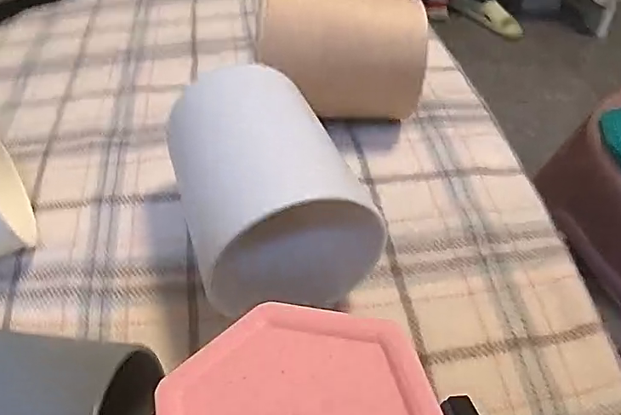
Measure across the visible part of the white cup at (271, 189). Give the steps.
Actual span ≈ 6.4 cm
Edge pixels: (183, 211), (350, 170)
Span in pixels = √((350 − 183)² + (211 − 170)²) = 172 px
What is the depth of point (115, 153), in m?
0.283
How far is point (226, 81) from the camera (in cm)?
21.3
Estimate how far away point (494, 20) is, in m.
1.341
